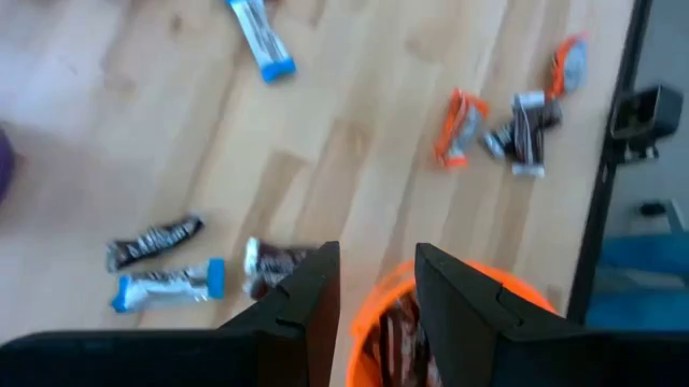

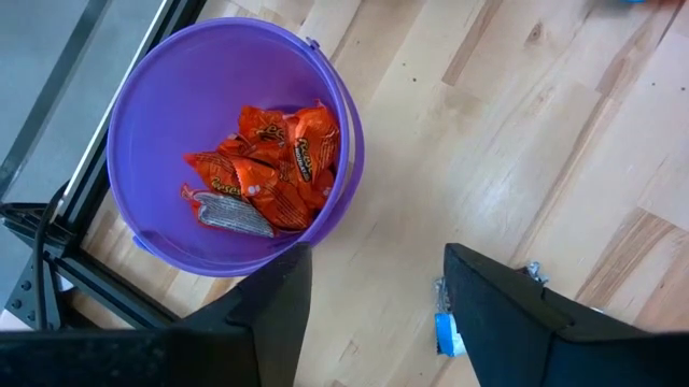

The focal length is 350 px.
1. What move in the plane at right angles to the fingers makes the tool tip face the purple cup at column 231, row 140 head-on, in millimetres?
107 mm left / 1 mm up
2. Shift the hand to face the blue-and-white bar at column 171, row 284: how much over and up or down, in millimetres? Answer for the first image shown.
154 mm left / 108 mm down
